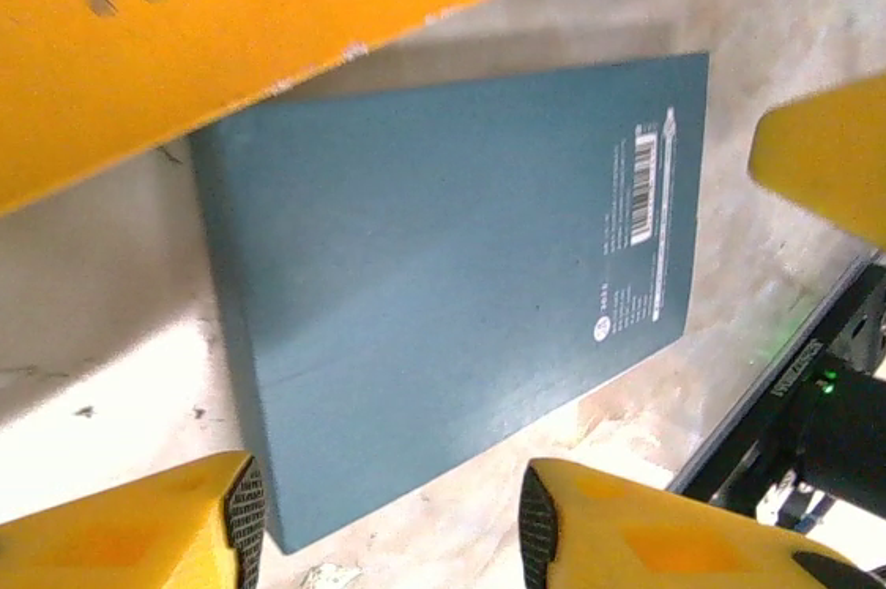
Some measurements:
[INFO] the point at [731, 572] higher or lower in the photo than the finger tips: lower
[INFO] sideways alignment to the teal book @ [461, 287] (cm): right by 1.6
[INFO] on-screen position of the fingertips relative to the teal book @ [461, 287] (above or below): below
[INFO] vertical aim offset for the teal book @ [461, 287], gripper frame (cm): up by 0.3
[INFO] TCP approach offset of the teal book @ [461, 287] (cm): 5.7
